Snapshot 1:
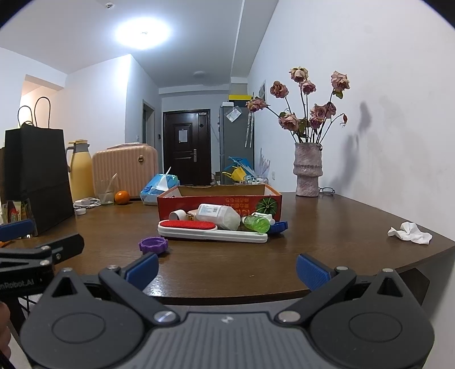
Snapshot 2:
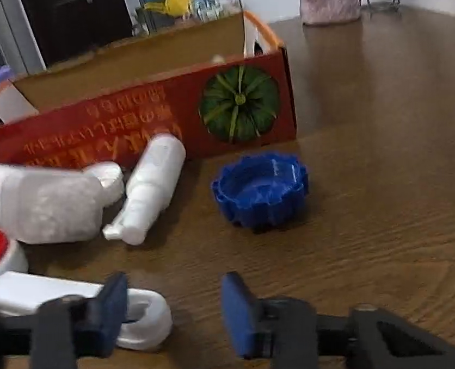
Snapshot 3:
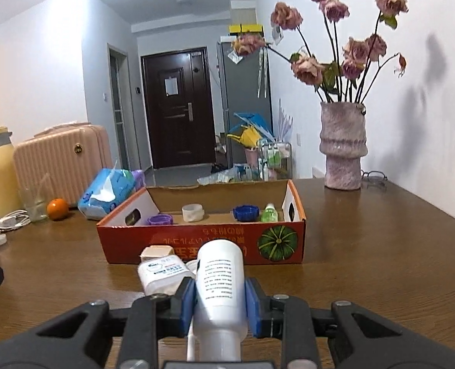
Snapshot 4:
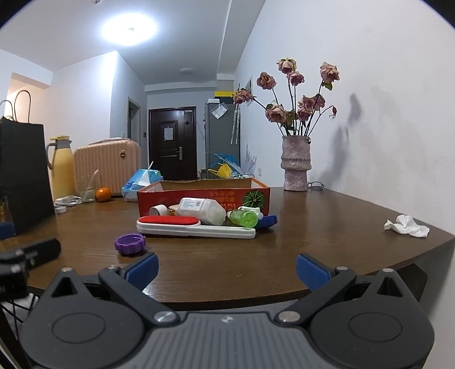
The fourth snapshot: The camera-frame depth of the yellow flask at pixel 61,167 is 0.73 metres.
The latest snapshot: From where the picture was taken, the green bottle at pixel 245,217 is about 0.40 metres away.
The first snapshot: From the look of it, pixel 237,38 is 2.19 metres from the camera.
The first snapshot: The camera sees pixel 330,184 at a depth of 1.05 metres.
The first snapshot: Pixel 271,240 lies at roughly 0.43 metres from the camera.
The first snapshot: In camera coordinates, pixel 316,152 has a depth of 0.84 metres.
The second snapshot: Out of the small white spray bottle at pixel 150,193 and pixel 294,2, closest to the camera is the small white spray bottle at pixel 150,193.
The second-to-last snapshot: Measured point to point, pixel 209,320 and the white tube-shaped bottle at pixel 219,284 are 0.02 metres apart.
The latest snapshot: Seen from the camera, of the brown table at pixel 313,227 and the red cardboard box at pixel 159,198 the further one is the red cardboard box.
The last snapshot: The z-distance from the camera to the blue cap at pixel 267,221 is 0.41 metres.
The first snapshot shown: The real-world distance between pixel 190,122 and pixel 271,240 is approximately 5.00 metres.
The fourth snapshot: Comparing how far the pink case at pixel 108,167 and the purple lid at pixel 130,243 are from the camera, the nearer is the purple lid.
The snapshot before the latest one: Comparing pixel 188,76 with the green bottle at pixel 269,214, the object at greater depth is pixel 188,76.
